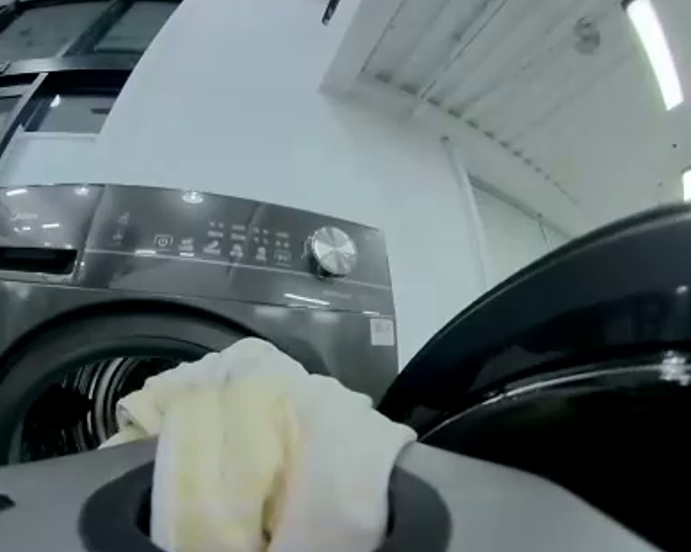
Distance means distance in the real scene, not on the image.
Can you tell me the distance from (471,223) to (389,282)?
190.1cm

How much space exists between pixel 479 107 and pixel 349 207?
1.80 metres

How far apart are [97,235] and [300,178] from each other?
4.089 ft

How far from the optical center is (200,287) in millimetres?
249

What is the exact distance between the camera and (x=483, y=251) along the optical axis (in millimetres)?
1948

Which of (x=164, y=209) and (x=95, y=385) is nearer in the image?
(x=164, y=209)

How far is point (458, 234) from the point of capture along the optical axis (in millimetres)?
1916

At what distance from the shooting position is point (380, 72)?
187.6 cm

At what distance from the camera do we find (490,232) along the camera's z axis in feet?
8.19

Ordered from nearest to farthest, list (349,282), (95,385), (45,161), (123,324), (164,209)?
(123,324), (164,209), (349,282), (95,385), (45,161)

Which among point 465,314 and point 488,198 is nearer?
point 465,314

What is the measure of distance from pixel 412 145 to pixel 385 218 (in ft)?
2.71

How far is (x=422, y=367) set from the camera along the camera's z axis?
20.6 cm

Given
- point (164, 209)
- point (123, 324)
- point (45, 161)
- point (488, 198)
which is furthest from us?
point (488, 198)

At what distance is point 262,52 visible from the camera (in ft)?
5.28

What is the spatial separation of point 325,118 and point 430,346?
1789 millimetres

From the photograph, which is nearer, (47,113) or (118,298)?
(118,298)

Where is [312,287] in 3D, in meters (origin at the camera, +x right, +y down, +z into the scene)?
(-0.038, 0.014, 0.319)

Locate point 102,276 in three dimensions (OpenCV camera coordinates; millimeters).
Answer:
(-242, -2, 201)

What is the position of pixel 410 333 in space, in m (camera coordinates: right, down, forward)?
(0.343, 0.295, 1.418)

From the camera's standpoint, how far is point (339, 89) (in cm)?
172.8

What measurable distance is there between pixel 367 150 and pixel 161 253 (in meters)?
1.71

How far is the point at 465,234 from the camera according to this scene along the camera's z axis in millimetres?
1963
